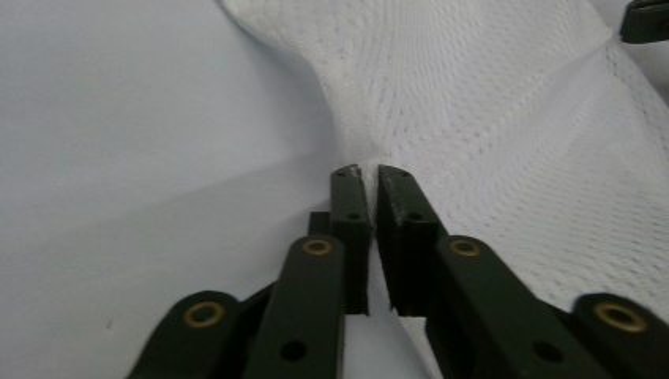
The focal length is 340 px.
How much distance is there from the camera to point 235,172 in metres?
0.114

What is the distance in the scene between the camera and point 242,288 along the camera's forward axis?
0.337 ft

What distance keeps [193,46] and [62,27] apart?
0.038 metres

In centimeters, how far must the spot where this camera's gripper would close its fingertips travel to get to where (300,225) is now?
2.2

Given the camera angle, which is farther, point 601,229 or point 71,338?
point 601,229

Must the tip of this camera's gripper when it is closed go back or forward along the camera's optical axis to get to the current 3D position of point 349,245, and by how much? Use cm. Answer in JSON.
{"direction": "back", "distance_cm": 3.4}

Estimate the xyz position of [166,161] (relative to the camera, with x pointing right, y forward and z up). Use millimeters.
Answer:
(-52, 106, 9)

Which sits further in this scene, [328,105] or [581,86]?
[581,86]

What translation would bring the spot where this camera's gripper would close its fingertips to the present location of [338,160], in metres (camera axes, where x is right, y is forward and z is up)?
(-0.008, 0.002, 0.017)

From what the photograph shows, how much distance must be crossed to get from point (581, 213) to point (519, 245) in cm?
5.5

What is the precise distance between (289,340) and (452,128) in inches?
5.46

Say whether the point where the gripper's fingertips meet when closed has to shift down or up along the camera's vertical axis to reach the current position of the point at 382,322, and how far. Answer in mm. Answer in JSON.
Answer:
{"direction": "down", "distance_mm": 34}

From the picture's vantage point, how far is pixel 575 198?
18.2cm

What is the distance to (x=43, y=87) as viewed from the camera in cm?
10.0

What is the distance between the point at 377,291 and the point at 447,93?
11.1cm

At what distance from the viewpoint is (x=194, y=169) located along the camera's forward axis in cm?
10.9

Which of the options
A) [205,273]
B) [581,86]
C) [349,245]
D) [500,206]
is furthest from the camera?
[581,86]

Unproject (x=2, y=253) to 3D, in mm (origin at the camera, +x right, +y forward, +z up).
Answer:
(-82, 84, -16)

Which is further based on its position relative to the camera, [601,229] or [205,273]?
[601,229]

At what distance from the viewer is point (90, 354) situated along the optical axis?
0.273 ft

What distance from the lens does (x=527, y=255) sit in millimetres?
152

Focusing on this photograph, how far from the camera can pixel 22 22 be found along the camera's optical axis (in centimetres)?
10.3

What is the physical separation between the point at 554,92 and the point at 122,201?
23.7cm

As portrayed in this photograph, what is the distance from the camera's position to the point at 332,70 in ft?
0.422

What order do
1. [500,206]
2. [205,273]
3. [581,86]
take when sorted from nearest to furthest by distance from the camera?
[205,273] → [500,206] → [581,86]

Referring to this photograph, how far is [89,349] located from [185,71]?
0.088 meters

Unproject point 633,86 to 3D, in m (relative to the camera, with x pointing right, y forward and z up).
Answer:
(0.224, 0.254, 0.078)
